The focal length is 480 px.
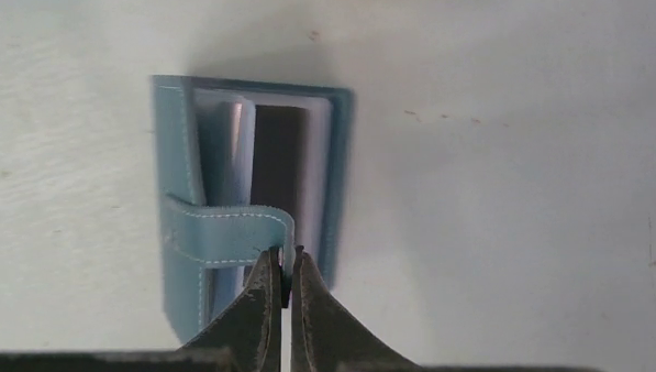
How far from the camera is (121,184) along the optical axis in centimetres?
22.3

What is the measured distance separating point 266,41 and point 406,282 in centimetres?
13.7

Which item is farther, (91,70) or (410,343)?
(410,343)

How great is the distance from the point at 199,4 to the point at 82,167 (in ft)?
0.308

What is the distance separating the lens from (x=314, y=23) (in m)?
0.213

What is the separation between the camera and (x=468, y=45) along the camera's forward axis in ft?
0.724

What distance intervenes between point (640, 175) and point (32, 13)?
0.967 ft

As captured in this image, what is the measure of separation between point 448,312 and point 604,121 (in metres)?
0.120

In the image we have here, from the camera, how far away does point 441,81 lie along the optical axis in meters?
0.224

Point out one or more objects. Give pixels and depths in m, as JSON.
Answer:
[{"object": "blue card holder", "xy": [251, 161], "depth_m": 0.205}]

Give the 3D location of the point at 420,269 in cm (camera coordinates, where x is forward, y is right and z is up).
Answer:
(24.7, 4.7, -4.3)

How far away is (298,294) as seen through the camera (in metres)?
0.104

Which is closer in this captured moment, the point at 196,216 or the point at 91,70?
the point at 196,216

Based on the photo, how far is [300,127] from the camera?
8.44 inches

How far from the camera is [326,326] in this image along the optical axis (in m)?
0.086

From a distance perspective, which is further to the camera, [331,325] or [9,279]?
[9,279]

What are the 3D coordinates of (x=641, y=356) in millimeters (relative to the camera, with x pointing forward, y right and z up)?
(271, 174, -95)

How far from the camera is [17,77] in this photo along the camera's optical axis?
0.677 feet
